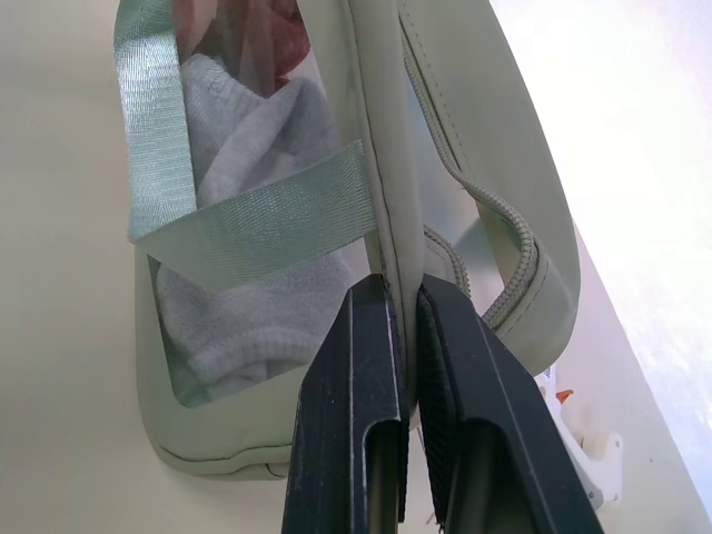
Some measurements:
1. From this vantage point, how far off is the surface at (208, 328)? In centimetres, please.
15.5
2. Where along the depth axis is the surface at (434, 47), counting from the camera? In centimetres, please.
14.2
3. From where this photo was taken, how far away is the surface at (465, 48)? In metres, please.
0.145
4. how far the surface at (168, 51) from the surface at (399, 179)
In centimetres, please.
11.3
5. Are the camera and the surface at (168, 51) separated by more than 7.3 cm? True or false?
true
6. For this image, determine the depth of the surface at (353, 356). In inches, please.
2.6
